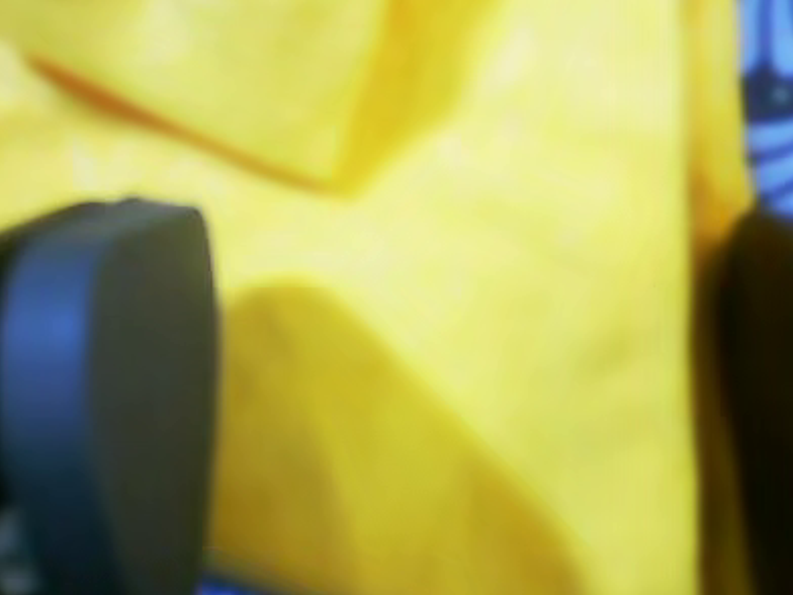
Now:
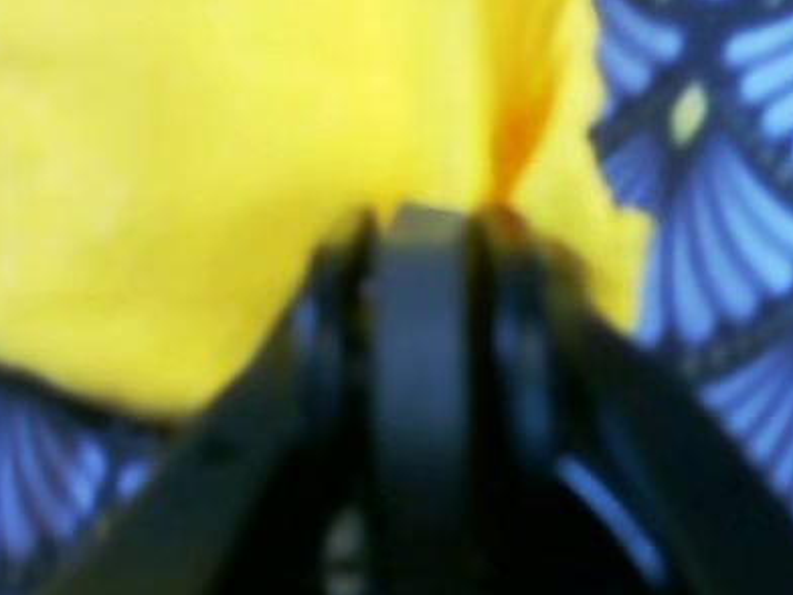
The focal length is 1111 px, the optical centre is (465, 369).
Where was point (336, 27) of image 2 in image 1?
[451, 286]
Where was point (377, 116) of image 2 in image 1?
[486, 389]
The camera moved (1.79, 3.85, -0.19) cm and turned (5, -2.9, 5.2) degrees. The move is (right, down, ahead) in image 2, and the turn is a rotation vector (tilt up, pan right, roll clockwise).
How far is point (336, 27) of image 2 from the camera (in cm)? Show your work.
Match in image 1: (451, 286)
Lens distortion: small
Without the rotation = (451, 286) rotated by (-5, 2.9, -5.2) degrees = (504, 382)
Disparity in y = 382 - 27 = 355 px
Pixels from centre = 382 - 369 = 13 px
Depth = (focal length · move down - pixels from centre · move ahead) / disparity = (1111 · 3.85 - 13 · (-0.19)) / 355 = (4277.35 - (-2.47)) / 355 = 4279.82 / 355 = 12.1 cm
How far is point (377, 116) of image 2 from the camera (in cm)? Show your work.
Match in image 1: (486, 389)
Lens distortion: small
Without the rotation = (486, 389) rotated by (-5, 2.9, -5.2) degrees = (549, 482)
Disparity in y = 482 - 116 = 366 px
Pixels from centre = 482 - 369 = 113 px
Depth = (focal length · move down - pixels from centre · move ahead) / disparity = (1111 · 3.85 - 113 · (-0.19)) / 366 = (4277.35 - (-21.47)) / 366 = 4298.82 / 366 = 11.7 cm
